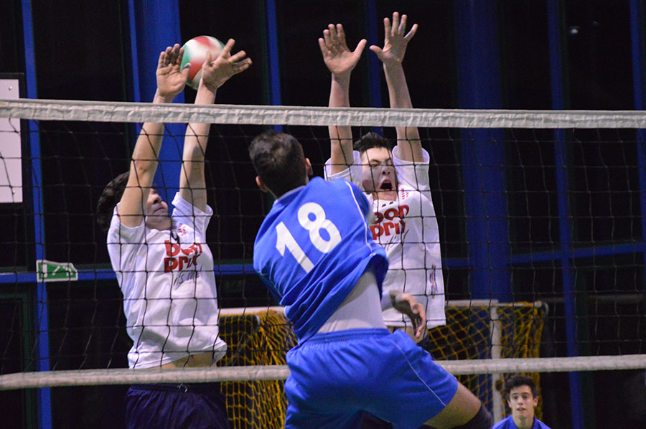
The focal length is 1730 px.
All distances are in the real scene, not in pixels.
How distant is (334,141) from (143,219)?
117 cm

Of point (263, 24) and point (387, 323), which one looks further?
point (263, 24)

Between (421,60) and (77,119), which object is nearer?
(77,119)

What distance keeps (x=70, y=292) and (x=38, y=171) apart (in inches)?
41.3

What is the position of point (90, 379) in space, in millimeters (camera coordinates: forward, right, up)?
(8133, -1093, -777)

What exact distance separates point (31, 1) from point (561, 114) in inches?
252

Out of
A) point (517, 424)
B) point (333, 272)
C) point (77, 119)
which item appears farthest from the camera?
point (517, 424)

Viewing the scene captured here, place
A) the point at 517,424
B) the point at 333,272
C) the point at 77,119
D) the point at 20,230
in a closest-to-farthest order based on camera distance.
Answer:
1. the point at 333,272
2. the point at 77,119
3. the point at 517,424
4. the point at 20,230

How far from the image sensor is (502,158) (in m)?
16.1

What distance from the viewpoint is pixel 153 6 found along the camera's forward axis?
13.6 metres

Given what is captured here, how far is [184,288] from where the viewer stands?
8648 millimetres

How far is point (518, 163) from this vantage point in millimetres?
15984

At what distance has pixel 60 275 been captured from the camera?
13539 millimetres

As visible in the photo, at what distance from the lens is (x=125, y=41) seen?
14500 millimetres

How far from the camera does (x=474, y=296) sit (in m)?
15.9

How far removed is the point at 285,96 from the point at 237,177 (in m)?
0.92

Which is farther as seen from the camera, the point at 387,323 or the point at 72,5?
the point at 72,5

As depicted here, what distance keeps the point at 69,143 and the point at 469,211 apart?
4.15 meters

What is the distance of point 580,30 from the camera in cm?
1497

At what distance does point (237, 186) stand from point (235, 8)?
1754 millimetres

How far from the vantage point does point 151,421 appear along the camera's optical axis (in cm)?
846

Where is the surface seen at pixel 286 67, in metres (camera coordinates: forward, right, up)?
(15.75, -0.33, 1.34)

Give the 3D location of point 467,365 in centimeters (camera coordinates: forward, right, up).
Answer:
(860, 72, -75)
